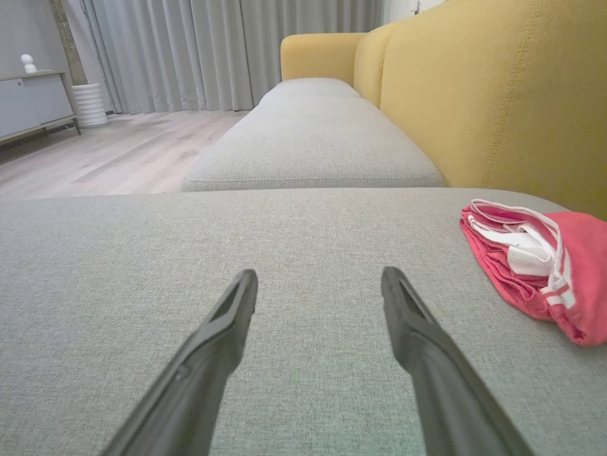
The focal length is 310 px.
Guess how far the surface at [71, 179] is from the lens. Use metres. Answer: Roughly 1.71 m.
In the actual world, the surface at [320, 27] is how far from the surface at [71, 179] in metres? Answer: Roughly 2.73 m.
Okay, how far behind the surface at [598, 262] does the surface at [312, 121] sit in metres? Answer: Roughly 0.72 m.
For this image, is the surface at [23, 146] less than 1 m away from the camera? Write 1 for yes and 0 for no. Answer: 0
